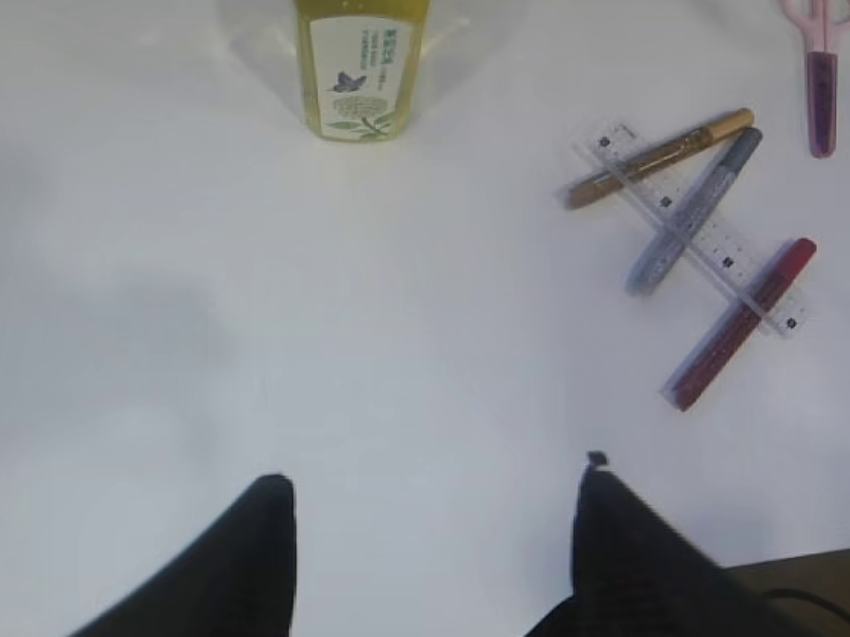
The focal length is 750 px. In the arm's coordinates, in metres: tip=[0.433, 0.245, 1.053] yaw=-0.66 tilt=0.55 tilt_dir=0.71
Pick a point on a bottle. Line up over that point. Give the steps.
Bottle: pixel (358, 35)
Where the gripper would land: (360, 477)
Offset right in the picture: about -0.011 m
Offset up in the picture: about 0.187 m
Picture right, in the arm's axes = (cos(yaw), sin(yaw)) = (cos(-0.66), sin(-0.66)) = (0.790, -0.613)
Picture up, in the arm's axes = (-sin(yaw), cos(yaw)) = (0.613, 0.790)
Move = offset right * picture right + offset up * picture up = -0.011 * (0.790, -0.613) + 0.187 * (0.613, 0.790) = (0.106, 0.154) m
New position = tip + move = (0.433, 0.245) + (0.106, 0.154) = (0.539, 0.399) m
Distance to move = sqrt(0.106^2 + 0.154^2) = 0.187 m
Lined up to begin with (within 0.02 m)? 0.187 >= 0.02, so no
